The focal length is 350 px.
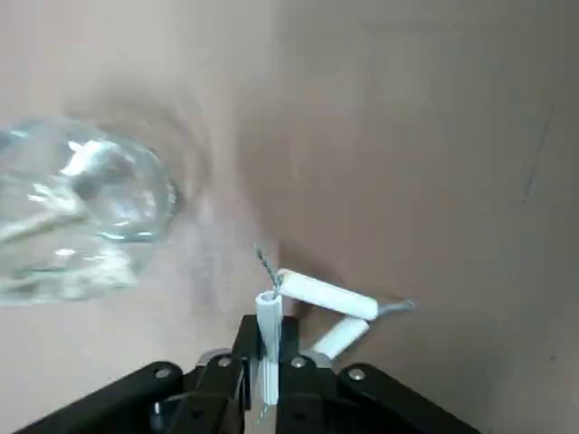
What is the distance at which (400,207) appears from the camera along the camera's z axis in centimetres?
17.2

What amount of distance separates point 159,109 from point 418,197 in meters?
0.133

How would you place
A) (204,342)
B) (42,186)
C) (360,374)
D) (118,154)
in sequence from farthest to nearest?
(204,342) → (118,154) → (42,186) → (360,374)

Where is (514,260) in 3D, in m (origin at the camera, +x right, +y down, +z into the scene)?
(0.112, 0.020, 0.175)

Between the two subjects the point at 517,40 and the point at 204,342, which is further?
the point at 204,342

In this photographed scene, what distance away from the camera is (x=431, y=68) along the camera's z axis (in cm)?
15.2

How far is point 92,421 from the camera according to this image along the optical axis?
3.32 inches

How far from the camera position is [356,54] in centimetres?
15.4

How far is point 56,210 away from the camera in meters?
0.139

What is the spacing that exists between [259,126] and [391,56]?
6.6cm

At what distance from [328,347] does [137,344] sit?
11.7 centimetres

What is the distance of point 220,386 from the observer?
98 mm

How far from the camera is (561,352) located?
18.8 centimetres

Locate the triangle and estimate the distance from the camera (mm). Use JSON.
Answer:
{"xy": [270, 347], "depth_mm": 146}

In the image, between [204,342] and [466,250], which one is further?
[204,342]

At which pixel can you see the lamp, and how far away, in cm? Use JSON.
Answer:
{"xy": [82, 208], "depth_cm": 14.4}

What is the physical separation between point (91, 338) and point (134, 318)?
3.5cm

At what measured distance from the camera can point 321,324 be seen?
195 millimetres

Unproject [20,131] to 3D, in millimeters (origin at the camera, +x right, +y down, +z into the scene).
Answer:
(-135, -45, 174)
